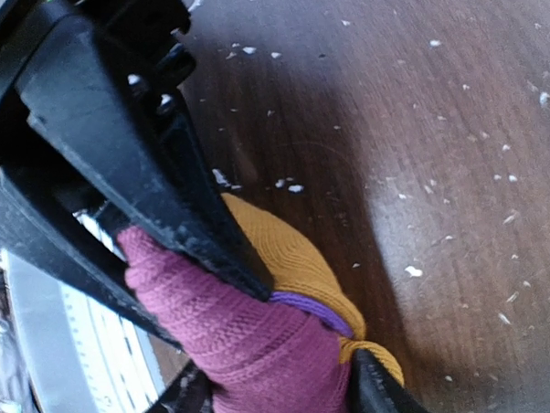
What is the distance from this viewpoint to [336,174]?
0.340ft

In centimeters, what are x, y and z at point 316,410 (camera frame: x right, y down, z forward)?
(1.1, 5.7, 7.3)

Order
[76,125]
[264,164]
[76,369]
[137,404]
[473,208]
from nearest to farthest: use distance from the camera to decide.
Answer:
[76,125] → [473,208] → [264,164] → [137,404] → [76,369]

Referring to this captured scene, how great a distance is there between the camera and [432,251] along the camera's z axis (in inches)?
3.39

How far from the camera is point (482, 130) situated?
0.252 feet

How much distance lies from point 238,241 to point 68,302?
0.838 ft

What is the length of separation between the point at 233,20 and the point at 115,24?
0.258 feet

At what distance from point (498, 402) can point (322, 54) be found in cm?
13.9

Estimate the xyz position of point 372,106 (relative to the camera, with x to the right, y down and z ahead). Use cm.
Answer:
(3.2, -3.3, 9.6)

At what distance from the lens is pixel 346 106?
0.331 feet

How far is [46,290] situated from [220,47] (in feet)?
1.076

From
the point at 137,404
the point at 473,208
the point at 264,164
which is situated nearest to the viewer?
the point at 473,208

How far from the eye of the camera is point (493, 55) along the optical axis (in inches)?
2.85

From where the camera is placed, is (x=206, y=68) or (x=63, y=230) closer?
(x=63, y=230)

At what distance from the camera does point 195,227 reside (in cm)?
6.6

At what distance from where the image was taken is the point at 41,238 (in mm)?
60

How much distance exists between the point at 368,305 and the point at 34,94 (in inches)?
4.36

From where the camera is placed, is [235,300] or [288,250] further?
[288,250]

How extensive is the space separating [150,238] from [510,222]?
97 millimetres

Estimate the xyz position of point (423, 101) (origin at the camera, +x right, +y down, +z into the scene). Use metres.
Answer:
(0.047, -0.033, 0.087)

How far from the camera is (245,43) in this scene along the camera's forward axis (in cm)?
12.6

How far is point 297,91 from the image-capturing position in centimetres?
11.1

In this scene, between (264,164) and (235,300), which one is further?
(264,164)
